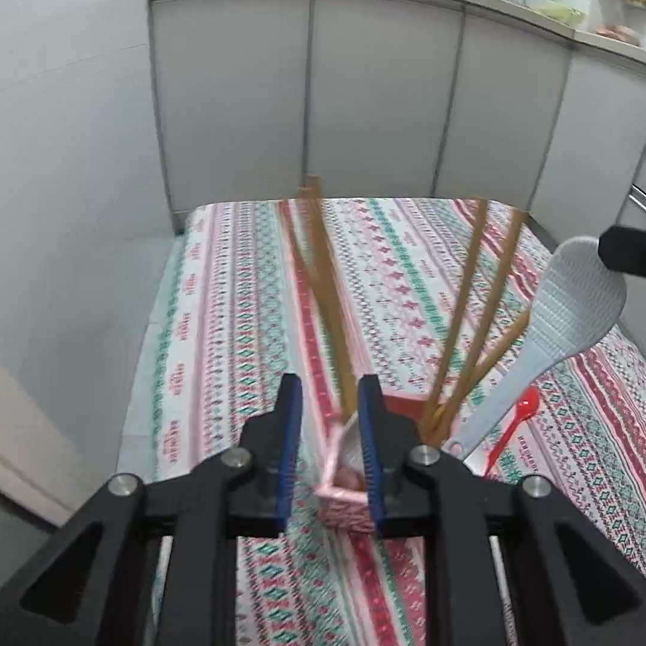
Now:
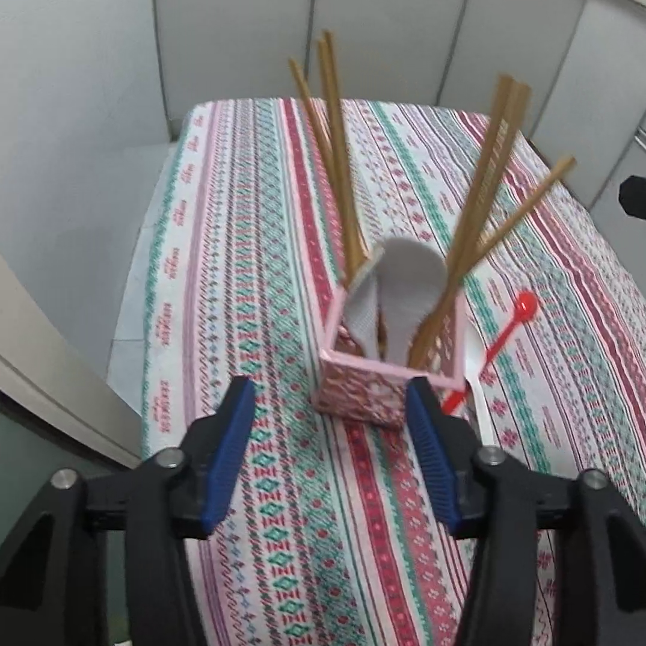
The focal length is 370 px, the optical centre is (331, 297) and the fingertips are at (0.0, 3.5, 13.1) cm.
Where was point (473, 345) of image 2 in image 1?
[476, 450]
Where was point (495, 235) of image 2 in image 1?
[496, 347]
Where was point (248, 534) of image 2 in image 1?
[258, 637]
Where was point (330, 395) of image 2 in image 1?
[334, 515]
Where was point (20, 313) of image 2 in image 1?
[32, 426]
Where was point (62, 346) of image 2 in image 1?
[73, 455]
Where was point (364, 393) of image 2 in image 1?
[366, 513]
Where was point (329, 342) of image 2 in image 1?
[330, 474]
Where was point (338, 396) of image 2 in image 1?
[342, 516]
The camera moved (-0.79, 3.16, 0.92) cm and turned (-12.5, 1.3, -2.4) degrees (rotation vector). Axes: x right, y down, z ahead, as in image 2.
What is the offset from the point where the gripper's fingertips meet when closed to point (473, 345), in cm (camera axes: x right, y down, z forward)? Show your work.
Match in image 1: (476, 450)
Lens distortion: too large to triangulate
Depth by eye: about 30.0 cm
Right of the camera: about 12.3 cm
Down from the camera: about 4.2 cm
Offset = (right, down, depth) - fingertips = (12.3, 4.2, 30.0) - (0.0, 3.5, 13.1) = (12.3, 0.7, 16.9) cm
Would closing now pinch that exact spot? no
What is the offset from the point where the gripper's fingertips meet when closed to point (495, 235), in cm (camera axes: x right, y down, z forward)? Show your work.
Match in image 1: (496, 347)
Lens distortion: too large to triangulate
Depth by eye: about 19.5 cm
Right of the camera: about 9.4 cm
Down from the camera: about -3.6 cm
Offset = (right, down, depth) - fingertips = (9.4, -3.6, 19.5) - (0.0, 3.5, 13.1) = (9.4, -7.1, 6.4) cm
Would closing now pinch that exact spot? no
